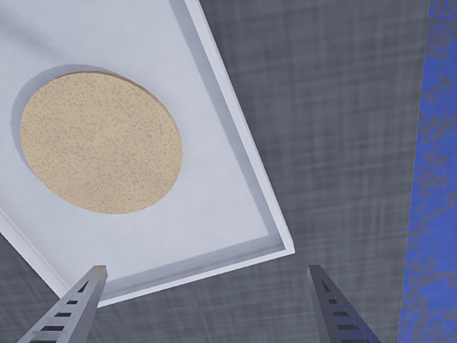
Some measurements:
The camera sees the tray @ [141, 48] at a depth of 184 mm.
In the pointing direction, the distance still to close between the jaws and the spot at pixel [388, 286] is 87 mm.
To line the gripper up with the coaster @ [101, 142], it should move 61 mm to the left and 21 mm up.
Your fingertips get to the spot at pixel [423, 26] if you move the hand 103 mm to the right, 80 mm up and 81 mm forward.
